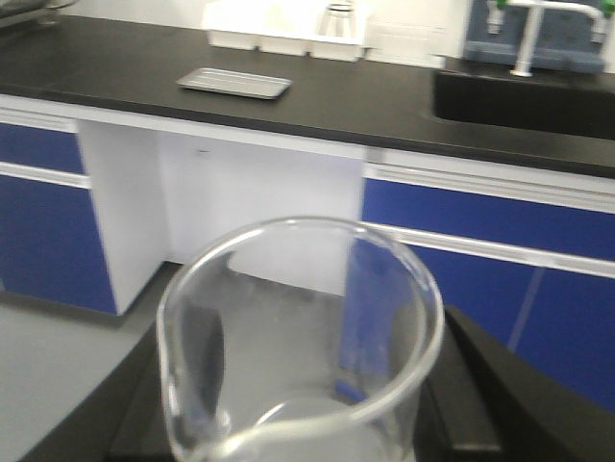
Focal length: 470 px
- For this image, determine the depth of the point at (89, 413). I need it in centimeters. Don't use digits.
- eight centimetres
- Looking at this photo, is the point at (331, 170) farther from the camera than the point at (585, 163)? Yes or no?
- yes
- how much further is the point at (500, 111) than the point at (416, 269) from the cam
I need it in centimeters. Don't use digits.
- one hundred twenty-six centimetres
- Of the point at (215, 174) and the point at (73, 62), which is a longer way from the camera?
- the point at (215, 174)
